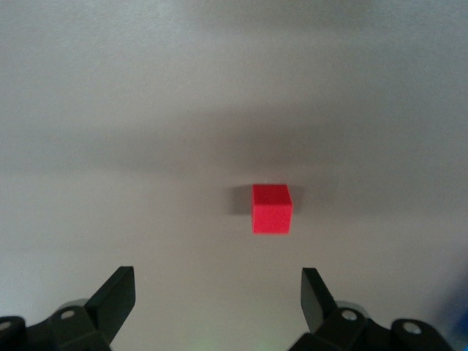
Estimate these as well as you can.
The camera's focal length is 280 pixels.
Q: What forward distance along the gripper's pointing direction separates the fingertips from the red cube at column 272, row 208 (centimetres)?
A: ~10cm
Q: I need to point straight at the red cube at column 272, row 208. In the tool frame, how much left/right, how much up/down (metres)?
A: Right 0.04m and up 0.03m
